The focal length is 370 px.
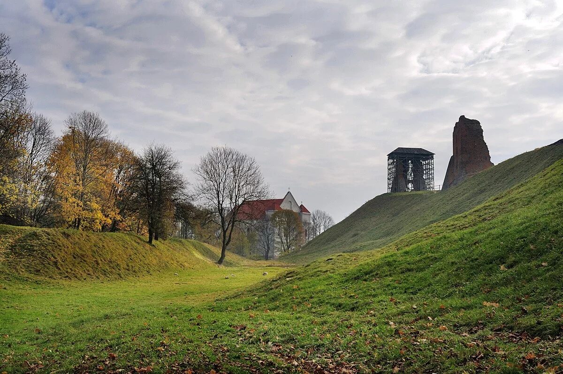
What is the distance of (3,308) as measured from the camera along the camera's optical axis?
1588 centimetres

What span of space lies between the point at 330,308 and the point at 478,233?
270 inches

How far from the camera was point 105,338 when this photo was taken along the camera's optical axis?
10.9 meters

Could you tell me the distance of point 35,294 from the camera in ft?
63.2

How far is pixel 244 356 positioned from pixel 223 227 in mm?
38783

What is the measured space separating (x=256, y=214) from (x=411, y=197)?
1270 inches

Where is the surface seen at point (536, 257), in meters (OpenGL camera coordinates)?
(7.11, -1.97, -10.30)

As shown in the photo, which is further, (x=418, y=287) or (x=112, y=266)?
(x=112, y=266)

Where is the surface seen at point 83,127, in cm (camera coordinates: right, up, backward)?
(-1943, 581, -3638)

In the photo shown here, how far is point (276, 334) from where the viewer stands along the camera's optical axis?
958 centimetres

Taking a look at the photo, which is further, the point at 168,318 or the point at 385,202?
the point at 385,202

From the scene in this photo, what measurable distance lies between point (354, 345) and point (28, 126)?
36852 mm

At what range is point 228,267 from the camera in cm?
4619

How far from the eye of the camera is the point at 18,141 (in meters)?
31.5

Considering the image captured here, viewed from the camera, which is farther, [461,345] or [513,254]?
[513,254]

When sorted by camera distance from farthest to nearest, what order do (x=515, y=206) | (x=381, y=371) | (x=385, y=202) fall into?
1. (x=385, y=202)
2. (x=515, y=206)
3. (x=381, y=371)

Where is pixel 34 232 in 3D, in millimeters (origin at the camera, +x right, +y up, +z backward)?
(-18010, -3312, -26938)

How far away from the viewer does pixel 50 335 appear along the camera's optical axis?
11.9 meters

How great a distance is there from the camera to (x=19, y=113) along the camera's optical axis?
2481cm

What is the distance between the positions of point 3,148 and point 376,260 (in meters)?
22.3

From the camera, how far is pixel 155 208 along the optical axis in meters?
38.4

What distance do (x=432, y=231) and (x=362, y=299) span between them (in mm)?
10014

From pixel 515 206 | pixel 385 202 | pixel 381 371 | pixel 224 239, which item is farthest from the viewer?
pixel 385 202
